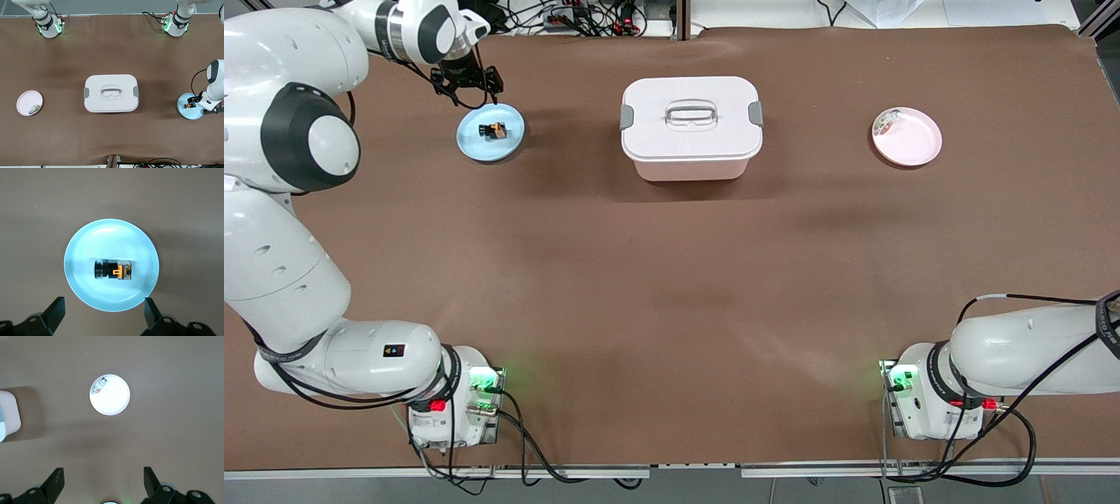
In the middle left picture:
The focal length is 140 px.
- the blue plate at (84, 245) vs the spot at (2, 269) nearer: blue plate at (84, 245)
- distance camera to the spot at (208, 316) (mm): 271
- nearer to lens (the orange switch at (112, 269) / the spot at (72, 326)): orange switch at (112, 269)
